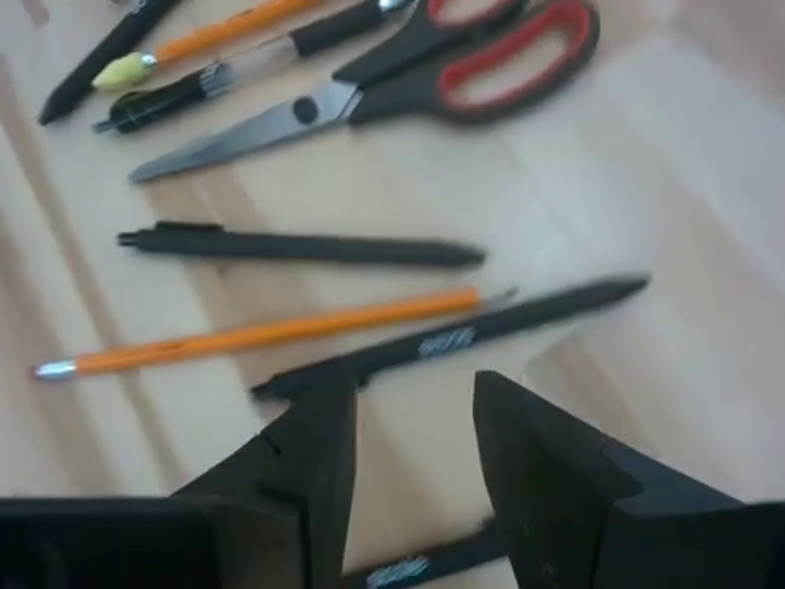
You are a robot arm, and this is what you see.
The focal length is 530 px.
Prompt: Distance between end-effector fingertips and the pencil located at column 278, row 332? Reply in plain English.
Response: It's 101 millimetres.

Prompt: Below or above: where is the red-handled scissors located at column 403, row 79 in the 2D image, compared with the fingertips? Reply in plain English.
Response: The red-handled scissors located at column 403, row 79 appears above the fingertips in the 2D image.

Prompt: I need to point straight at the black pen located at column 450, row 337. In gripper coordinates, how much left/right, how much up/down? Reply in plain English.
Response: Move the gripper 19 millimetres right and 25 millimetres down.

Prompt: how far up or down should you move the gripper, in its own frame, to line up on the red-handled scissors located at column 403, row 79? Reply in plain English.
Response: Shift 63 millimetres up.

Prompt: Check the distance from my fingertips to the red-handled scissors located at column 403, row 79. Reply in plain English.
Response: Roughly 145 millimetres.

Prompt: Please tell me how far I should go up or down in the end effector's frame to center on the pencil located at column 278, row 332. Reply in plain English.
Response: The gripper's vertical error to the pencil located at column 278, row 332, expressed in its own frame, is 27 millimetres down.

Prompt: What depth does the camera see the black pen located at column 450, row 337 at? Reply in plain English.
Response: 192 millimetres from the camera.

